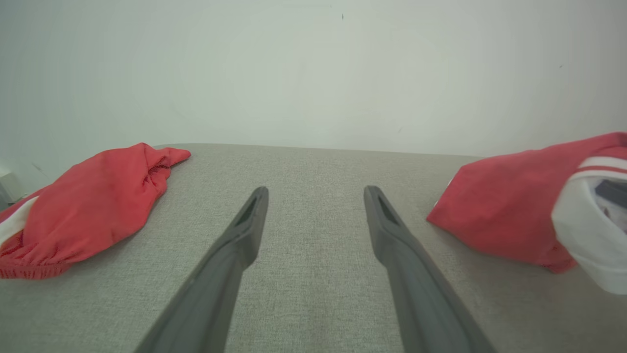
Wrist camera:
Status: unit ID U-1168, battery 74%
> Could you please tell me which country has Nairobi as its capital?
Nairobi is the capital of Kenya.
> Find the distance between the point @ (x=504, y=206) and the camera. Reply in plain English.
8.5 inches or so.
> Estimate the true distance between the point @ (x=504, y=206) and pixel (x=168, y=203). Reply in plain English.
Best guess: 14.5 inches.
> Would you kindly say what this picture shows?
The picture shows an open two-fingered gripper above a grey surface, with red and white items on either side and a pale wall behind.
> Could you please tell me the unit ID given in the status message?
The unit ID is U-1168.
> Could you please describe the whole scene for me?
Two dark gripper fingers reach over a grey surface, with nothing between them. Crumpled red and white items lie at the left and right sides, and a plain pale wall stands behind.
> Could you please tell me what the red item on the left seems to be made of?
It seems to be made of fabric.
